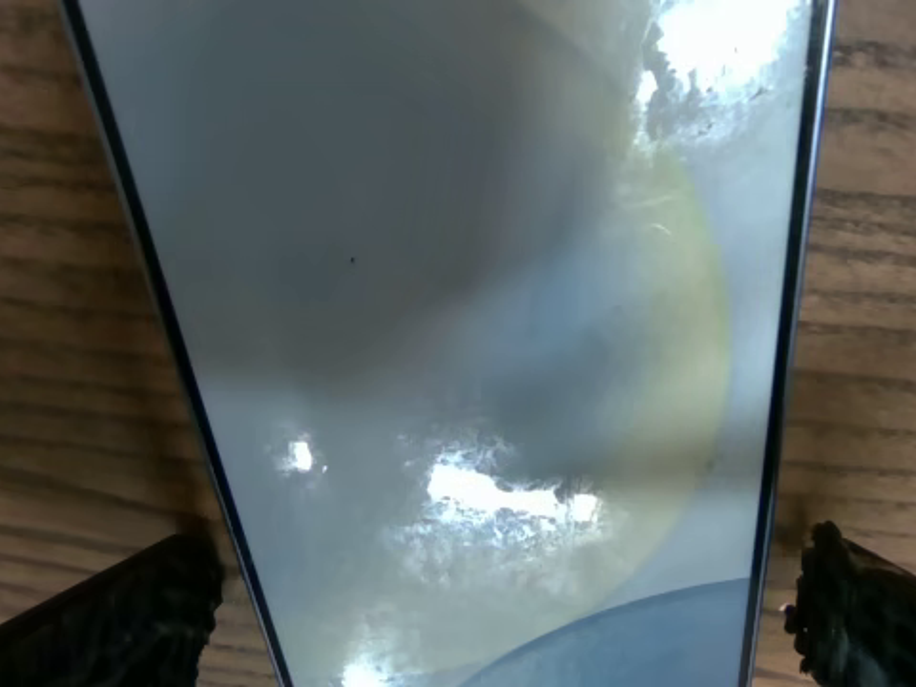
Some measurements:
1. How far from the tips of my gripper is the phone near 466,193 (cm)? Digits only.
5.6
